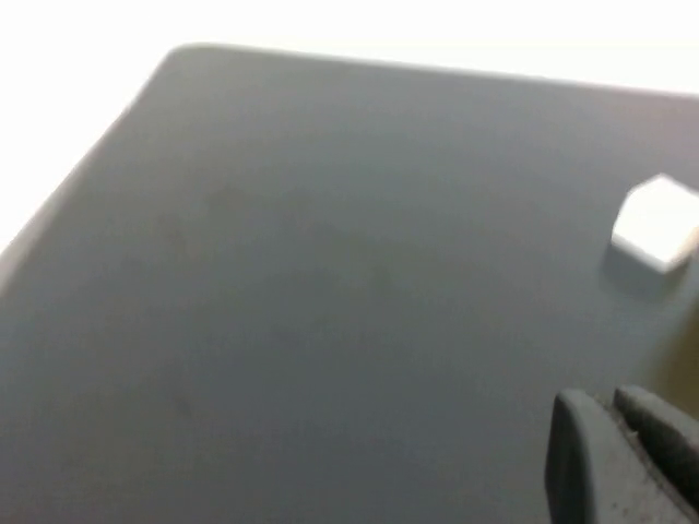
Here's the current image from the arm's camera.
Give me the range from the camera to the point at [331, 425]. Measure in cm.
24.3 centimeters
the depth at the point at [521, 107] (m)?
0.507 meters
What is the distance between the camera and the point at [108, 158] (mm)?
381 millimeters
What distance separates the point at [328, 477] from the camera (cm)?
22.5 centimeters
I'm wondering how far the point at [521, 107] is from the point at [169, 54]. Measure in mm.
275 millimeters
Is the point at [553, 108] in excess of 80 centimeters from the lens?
Nope
